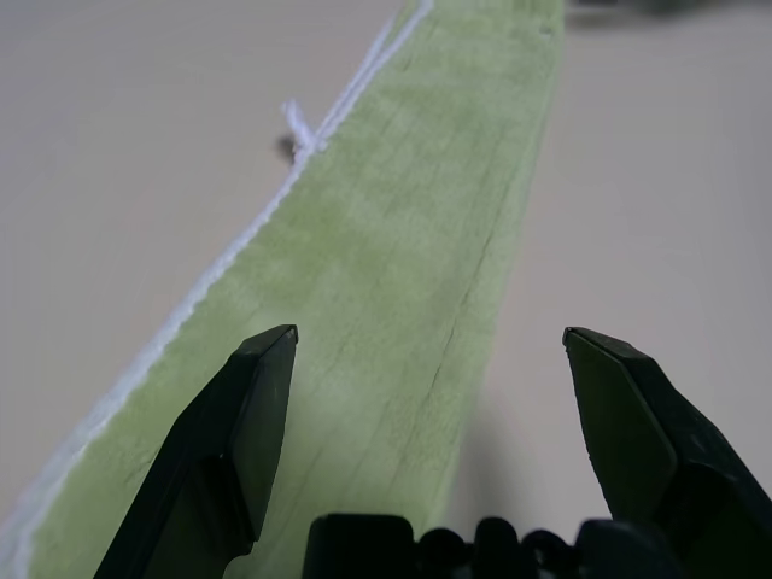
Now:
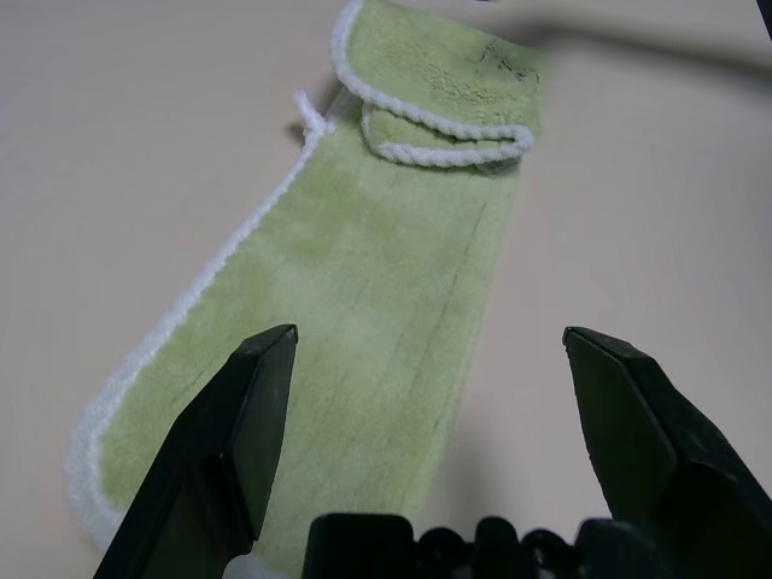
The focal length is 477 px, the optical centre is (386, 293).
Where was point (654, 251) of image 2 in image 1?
[687, 295]
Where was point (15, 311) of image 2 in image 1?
out of view
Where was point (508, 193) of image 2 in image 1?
[519, 222]
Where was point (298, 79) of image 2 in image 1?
[292, 85]
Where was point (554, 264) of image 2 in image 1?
[568, 311]
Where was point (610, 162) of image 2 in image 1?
[639, 183]
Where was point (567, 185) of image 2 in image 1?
[587, 211]
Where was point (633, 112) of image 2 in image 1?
[667, 122]
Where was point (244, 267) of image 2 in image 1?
[214, 314]
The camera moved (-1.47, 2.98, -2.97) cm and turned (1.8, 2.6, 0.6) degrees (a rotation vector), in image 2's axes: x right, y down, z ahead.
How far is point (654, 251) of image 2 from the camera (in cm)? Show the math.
Same point in image 1: (687, 295)
Lens distortion: small
With the camera's turn undone = (687, 295) rotated by (-1.8, -2.6, -0.6) degrees = (658, 307)
Parallax in y = 307 - 251 = 56 px
Pixels from centre = 307 - 293 = 14 px
Depth = (focal length * move down - pixels from centre * move ahead) / parallax = (477 * 2.98 - 14 * (-2.97)) / 56 = (1421.46 - (-41.58)) / 56 = 1463.04 / 56 = 26.1 cm
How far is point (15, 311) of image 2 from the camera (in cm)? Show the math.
Same point in image 1: out of view, so can't triangulate
Estimated depth ≈ 22.4 cm
